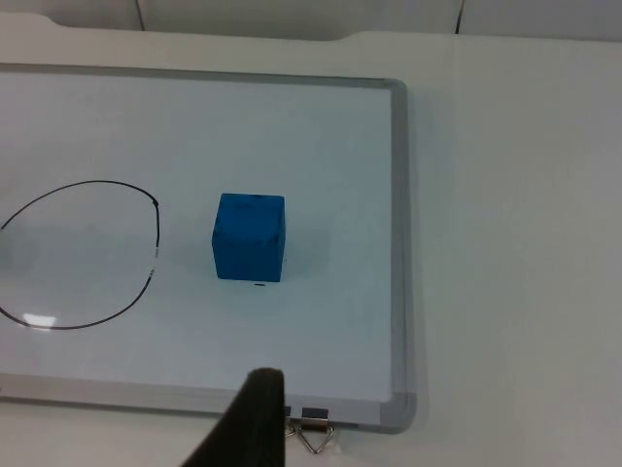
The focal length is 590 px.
How wide does the blue cube measure? A rough figure will do.
Approx. 2 inches
Estimate depth: the binder clip. A rough figure will do.
Approx. 15 inches
